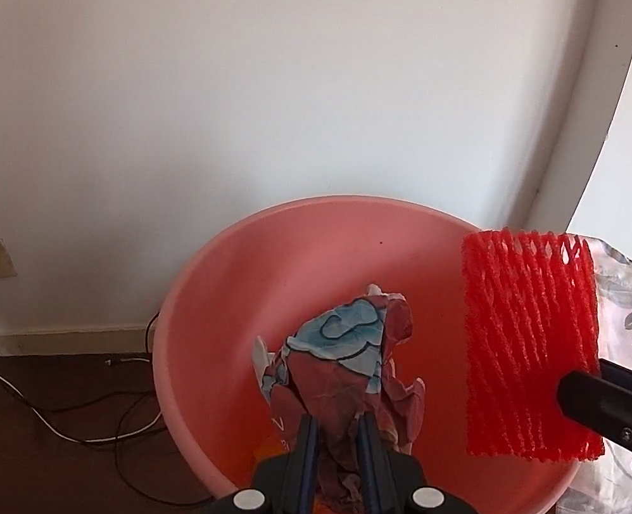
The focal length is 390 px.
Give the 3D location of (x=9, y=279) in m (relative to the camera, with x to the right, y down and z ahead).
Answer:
(-0.630, 0.011, 0.620)

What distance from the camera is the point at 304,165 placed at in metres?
0.58

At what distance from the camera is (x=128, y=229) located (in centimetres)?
60.9

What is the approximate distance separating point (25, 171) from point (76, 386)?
0.46 metres

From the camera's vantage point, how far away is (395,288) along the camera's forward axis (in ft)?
0.95

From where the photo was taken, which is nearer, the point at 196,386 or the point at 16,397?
the point at 196,386

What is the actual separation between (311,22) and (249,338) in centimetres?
41.8

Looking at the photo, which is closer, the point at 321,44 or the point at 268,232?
the point at 268,232

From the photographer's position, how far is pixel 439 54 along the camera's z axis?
1.592 ft

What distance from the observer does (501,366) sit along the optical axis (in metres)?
0.13

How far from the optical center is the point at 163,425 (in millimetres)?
644

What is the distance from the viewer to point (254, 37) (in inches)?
18.00

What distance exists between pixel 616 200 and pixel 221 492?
27.43 inches

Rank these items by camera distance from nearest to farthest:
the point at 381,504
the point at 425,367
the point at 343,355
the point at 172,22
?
1. the point at 381,504
2. the point at 343,355
3. the point at 425,367
4. the point at 172,22

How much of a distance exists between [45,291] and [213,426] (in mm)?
672

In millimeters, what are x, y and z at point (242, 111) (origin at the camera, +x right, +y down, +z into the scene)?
(-104, -209, 521)

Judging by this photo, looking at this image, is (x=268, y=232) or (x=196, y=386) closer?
(x=196, y=386)

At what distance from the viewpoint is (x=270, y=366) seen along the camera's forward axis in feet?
0.48

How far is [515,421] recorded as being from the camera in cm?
12.0

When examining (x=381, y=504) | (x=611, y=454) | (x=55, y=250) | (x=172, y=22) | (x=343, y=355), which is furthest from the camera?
(x=55, y=250)

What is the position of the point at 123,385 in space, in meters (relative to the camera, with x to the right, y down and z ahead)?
(-0.402, 0.246, 0.706)

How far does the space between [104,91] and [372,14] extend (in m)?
0.38

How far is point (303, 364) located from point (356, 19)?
0.48 meters
